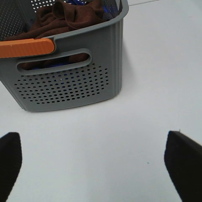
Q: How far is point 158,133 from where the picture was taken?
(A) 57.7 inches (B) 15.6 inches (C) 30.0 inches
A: (B) 15.6 inches
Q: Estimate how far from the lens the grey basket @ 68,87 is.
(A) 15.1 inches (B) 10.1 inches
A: (A) 15.1 inches
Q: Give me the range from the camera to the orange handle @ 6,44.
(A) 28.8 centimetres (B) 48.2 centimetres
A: (A) 28.8 centimetres
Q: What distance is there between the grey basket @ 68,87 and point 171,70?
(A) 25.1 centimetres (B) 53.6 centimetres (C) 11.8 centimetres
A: (A) 25.1 centimetres
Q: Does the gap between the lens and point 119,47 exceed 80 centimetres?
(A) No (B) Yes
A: (A) No
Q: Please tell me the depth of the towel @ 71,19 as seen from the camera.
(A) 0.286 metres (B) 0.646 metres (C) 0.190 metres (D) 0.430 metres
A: (D) 0.430 metres
